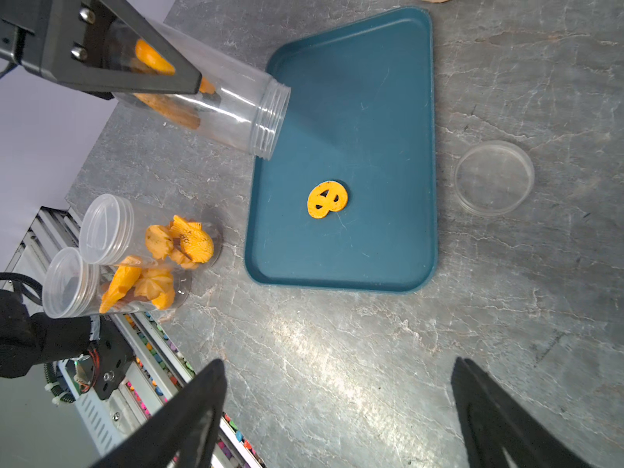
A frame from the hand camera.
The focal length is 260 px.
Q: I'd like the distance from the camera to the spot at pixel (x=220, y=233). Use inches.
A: 14.6 in
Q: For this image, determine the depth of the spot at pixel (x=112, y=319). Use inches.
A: 17.3 in
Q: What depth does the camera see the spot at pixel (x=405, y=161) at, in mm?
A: 271 mm
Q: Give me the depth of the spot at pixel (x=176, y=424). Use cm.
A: 7.7 cm
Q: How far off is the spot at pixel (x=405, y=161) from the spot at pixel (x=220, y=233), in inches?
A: 9.9 in
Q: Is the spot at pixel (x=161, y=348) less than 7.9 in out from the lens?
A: no
